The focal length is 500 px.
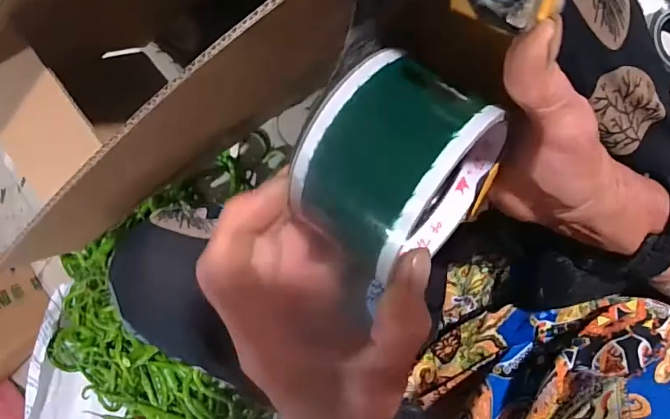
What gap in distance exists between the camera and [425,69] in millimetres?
178

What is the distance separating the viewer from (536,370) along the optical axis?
11.60 inches

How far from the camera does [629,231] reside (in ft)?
0.746

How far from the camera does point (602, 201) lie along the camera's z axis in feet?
0.696

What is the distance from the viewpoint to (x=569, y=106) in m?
0.167

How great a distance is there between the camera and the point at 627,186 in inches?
8.49

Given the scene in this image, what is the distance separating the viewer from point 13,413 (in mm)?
895

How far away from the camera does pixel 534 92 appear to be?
15.5cm
